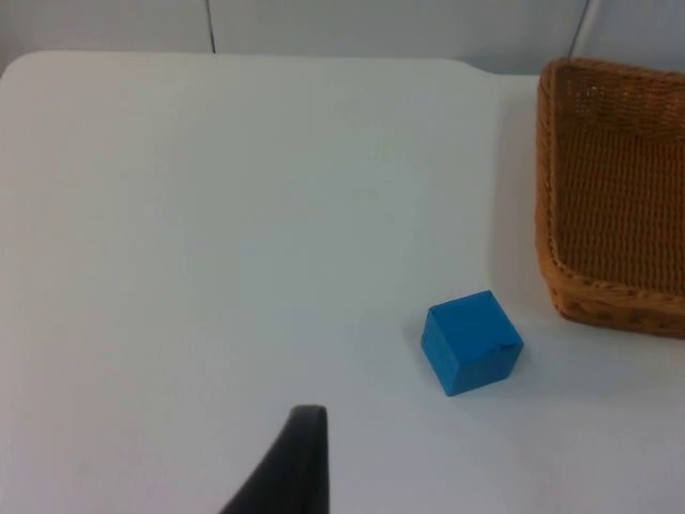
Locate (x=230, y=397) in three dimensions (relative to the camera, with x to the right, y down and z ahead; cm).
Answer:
(-8.2, 9.0, 46.2)

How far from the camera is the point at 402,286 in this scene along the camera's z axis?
532 millimetres

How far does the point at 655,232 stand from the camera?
56.9 cm

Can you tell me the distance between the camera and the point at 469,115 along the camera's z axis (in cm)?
67.6

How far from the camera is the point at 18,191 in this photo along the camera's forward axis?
57.5cm

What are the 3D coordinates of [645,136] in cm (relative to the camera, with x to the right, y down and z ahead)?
(29.4, -13.0, 65.1)

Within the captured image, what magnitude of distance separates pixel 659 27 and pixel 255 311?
1.795 ft

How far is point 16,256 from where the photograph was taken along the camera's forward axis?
0.53 meters

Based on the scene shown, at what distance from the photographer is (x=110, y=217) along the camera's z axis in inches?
22.11

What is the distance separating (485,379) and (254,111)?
14.19 inches

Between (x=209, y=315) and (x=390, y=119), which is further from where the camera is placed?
(x=390, y=119)

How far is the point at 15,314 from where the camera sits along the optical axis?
49.5 cm

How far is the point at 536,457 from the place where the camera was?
17.57 inches

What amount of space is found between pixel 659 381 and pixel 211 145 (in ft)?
1.43

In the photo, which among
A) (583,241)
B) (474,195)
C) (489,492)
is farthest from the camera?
(474,195)

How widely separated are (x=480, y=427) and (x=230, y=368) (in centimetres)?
18.2

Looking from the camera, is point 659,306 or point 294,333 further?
point 294,333

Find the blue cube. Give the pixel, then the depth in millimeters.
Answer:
(473, 343), 443 millimeters
